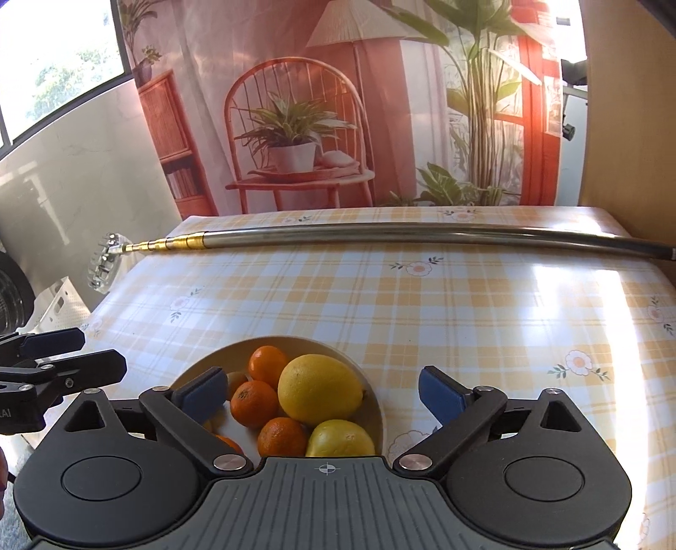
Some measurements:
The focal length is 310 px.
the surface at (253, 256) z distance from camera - 47.1 centimetres
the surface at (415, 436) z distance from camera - 21.8 centimetres
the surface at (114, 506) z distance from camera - 3.8 centimetres
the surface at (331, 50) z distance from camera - 59.0 centimetres
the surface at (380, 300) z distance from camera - 34.8 centimetres
